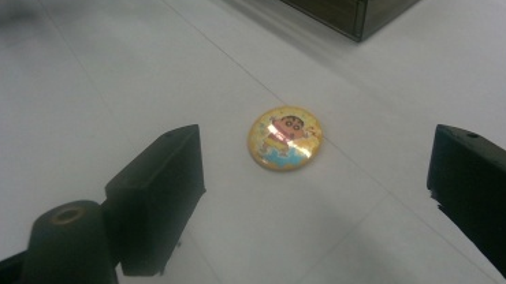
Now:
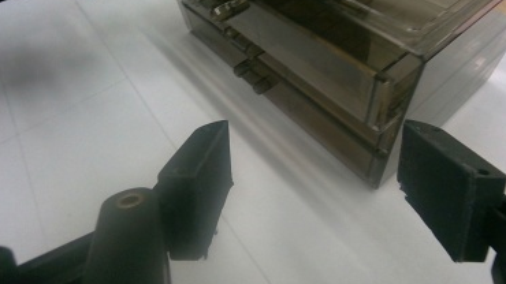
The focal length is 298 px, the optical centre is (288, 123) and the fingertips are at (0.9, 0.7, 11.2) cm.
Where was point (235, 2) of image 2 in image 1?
out of view
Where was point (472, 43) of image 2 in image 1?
out of view
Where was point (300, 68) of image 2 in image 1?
out of view
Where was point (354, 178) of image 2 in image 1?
[343, 39]
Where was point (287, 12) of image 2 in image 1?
out of view
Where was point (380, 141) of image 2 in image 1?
out of view
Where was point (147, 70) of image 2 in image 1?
out of view
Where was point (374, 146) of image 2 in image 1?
out of view
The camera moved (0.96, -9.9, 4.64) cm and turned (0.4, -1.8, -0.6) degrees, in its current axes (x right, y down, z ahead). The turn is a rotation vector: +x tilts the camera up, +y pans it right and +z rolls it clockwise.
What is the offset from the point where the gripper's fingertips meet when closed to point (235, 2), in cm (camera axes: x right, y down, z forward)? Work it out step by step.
Match in image 1: out of view, so can't triangulate
Estimated depth ~ 15.1 cm
Right of the camera = (x - centre x) * depth / focal length = (235 - 288) * 15.1 / 298 = -2.7 cm
Down from the camera = (y - centre y) * depth / focal length = (2 - 123) * 15.1 / 298 = -6.1 cm
From the fingertips = (right, down, depth) - fingertips = (-2.7, -6.1, 15.1) - (0.9, 0.7, 11.2) = (-3.6, -6.8, 3.9) cm
Would closing now pinch that exact spot? no
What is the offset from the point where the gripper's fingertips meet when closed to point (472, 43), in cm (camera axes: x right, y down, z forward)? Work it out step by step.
Match in image 1: out of view, so can't triangulate
Estimated depth ~ 12.6 cm
Right of the camera ~ 7.9 cm
Down from the camera ~ -3.5 cm
From the fingertips = (right, down, depth) - fingertips = (7.9, -3.5, 12.6) - (0.9, 0.7, 11.2) = (7.0, -4.2, 1.4) cm
Would closing now pinch that exact spot? no
